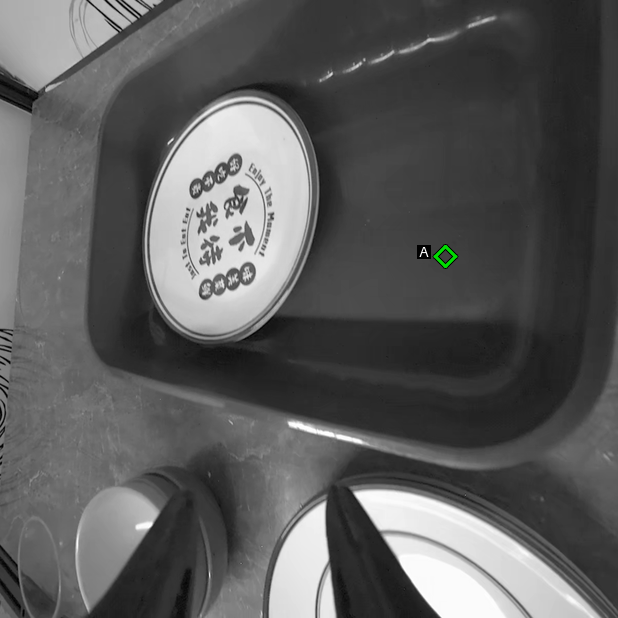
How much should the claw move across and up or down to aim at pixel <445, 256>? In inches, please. Go 4.6 in to the right and 0.7 in up.
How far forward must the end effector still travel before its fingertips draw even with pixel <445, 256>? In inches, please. Pixel <445, 256>: 5.5 in.
